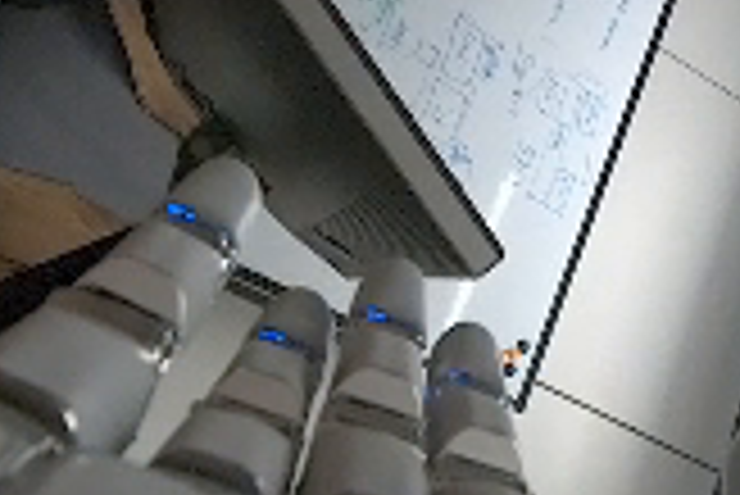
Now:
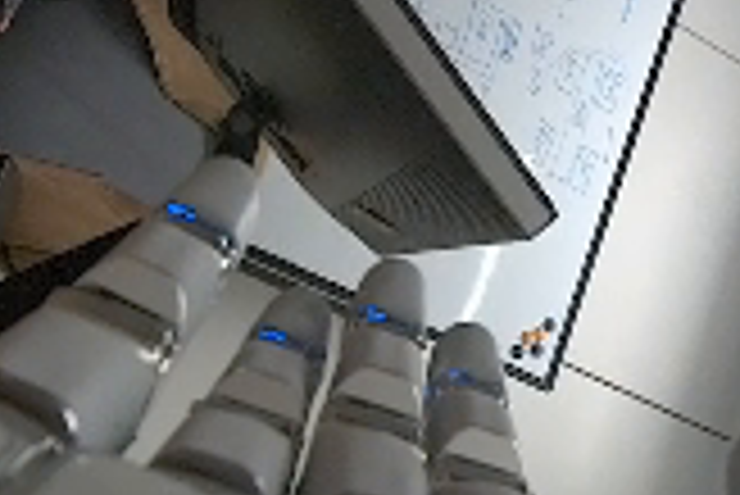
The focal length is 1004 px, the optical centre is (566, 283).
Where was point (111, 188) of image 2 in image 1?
[83, 199]
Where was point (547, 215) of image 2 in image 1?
[493, 255]
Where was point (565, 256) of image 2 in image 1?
[539, 277]
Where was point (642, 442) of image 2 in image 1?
[617, 462]
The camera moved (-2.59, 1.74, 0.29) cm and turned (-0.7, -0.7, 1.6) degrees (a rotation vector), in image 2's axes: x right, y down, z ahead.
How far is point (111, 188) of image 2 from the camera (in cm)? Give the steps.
Match in image 1: (83, 199)
Lens distortion: small, but non-square pixels can throw off triangulation
Depth by eye ≈ 161.2 cm
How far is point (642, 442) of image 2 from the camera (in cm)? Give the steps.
Match in image 1: (617, 462)
Lens distortion: small, but non-square pixels can throw off triangulation
Depth by eye ≈ 248.3 cm
